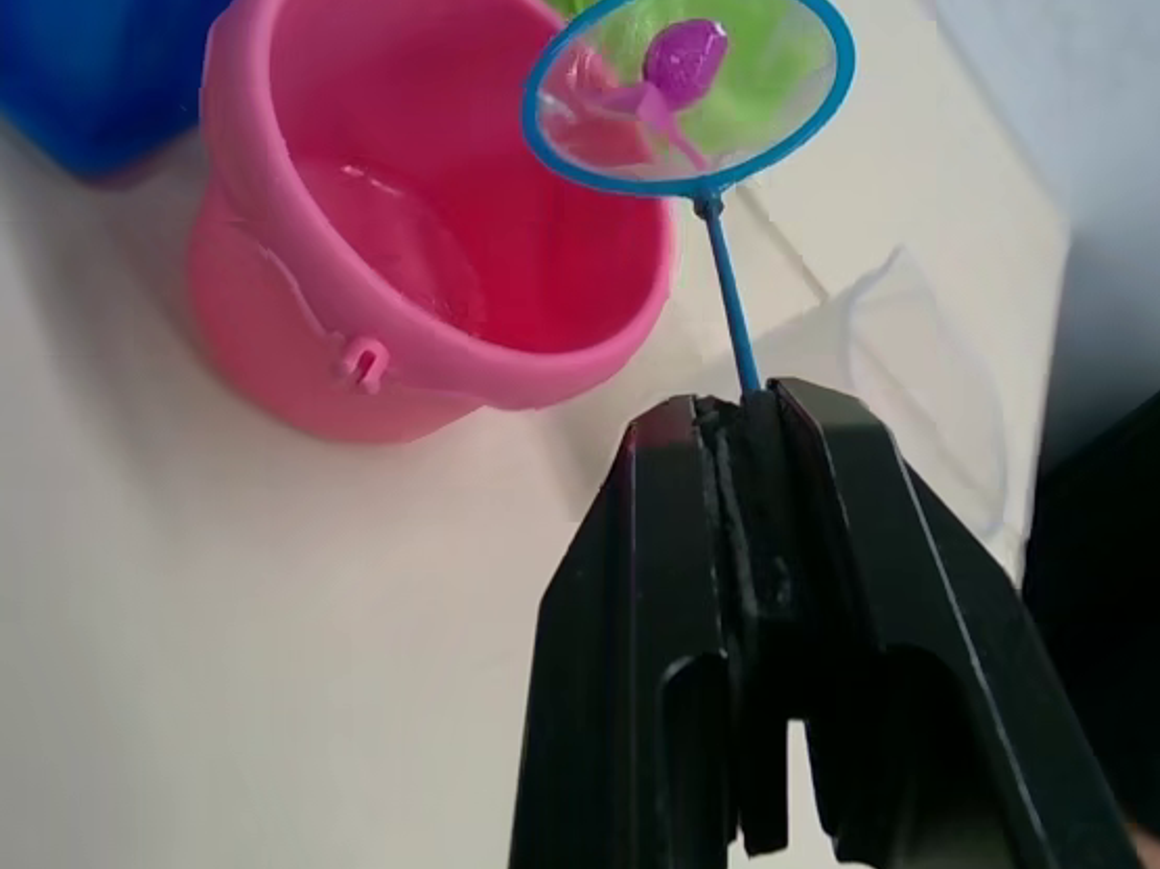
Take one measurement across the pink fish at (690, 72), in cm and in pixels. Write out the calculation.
Real span ≈ 2.7 cm
Edge pixels: (655, 129), (721, 25)
Span in the image = √((721 - 655)² + (129 - 25)²) = 123 px
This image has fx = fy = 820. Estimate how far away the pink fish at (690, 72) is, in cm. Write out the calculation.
Distance = focal length · real span / span in the image = 820 · 2.7 / 123 = 18.0 cm
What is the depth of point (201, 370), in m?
0.227
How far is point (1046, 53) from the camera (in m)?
0.704
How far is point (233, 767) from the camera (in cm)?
20.4
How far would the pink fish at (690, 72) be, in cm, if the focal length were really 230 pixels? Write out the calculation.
Distance = focal length · real span / span in the image = 230 · 2.7 / 123 = 5.0 cm
